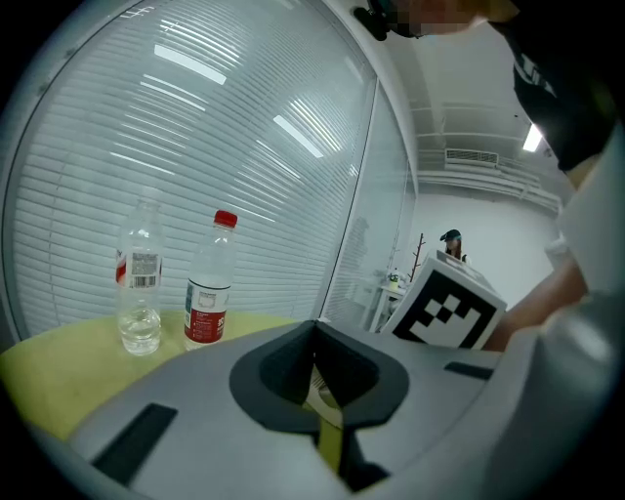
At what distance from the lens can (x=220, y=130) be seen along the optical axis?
26.8cm

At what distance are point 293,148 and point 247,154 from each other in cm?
16.2

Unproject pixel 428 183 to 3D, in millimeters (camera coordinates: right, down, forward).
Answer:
(2331, -1318, 2351)

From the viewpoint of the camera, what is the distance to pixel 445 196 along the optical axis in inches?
83.75

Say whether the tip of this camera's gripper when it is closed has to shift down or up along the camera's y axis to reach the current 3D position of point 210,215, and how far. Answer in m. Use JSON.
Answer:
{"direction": "up", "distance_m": 0.135}

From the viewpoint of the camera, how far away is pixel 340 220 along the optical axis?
68.1 cm

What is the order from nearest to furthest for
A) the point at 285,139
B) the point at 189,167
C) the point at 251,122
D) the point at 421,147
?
1. the point at 189,167
2. the point at 251,122
3. the point at 285,139
4. the point at 421,147

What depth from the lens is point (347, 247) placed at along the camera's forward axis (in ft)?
2.485

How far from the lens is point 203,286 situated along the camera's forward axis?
0.168 m

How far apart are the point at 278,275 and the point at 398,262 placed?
1987 millimetres

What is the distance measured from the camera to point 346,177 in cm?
65.1

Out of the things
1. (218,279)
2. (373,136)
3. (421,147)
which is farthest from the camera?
(421,147)

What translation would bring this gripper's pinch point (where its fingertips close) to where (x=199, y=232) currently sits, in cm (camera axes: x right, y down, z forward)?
(-27.6, -9.1, 19.2)

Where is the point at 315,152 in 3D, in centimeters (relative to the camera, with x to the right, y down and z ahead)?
(1.6, -36.1, 49.5)

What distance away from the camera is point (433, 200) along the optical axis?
88.66 inches

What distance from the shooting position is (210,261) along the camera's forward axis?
17.7 centimetres

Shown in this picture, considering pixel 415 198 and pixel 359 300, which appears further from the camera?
pixel 415 198

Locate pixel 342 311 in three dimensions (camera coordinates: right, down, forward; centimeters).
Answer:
(19.6, 40.1, 89.4)

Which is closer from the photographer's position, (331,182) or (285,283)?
(285,283)

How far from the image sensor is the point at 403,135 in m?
1.245

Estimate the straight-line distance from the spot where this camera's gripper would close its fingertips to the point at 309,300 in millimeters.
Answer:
573

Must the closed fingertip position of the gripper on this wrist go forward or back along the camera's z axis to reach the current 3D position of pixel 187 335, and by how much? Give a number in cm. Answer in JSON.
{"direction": "forward", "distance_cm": 5.4}

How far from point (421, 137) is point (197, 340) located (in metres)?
3.424

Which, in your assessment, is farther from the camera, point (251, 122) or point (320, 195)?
point (320, 195)

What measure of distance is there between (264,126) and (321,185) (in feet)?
0.963

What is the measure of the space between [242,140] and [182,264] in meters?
0.348

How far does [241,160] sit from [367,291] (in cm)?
121.6
